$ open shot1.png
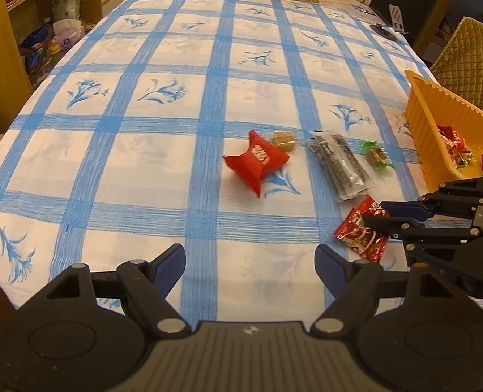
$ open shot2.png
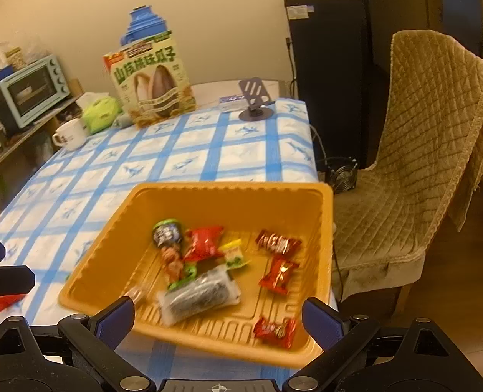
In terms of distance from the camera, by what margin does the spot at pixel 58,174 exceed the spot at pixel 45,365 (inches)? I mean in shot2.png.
24.9 inches

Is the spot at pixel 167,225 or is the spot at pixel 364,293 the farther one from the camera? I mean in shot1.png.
The spot at pixel 167,225

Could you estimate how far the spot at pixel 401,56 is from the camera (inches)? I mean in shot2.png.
27.0 inches

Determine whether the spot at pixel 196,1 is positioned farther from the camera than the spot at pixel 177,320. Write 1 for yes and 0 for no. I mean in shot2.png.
1

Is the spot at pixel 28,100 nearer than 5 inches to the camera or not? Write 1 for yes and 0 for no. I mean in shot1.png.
0

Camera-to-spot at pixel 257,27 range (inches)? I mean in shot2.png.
47.0 inches

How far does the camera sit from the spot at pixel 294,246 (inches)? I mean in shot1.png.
9.0 inches

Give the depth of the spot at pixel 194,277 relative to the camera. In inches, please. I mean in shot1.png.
8.0 inches

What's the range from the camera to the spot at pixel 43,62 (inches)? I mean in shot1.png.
27.1 inches

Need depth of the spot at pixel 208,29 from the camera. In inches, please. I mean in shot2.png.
48.0 inches

